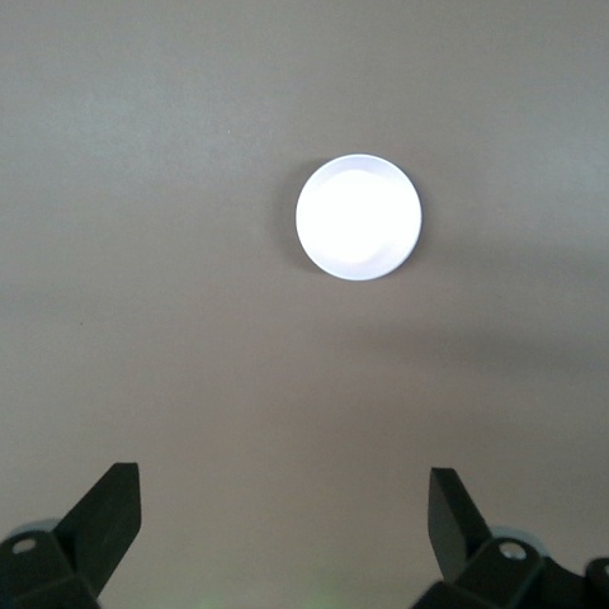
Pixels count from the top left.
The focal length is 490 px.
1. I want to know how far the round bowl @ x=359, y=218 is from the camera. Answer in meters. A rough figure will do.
0.51 m.
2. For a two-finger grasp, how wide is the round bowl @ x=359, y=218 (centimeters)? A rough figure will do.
12 cm.
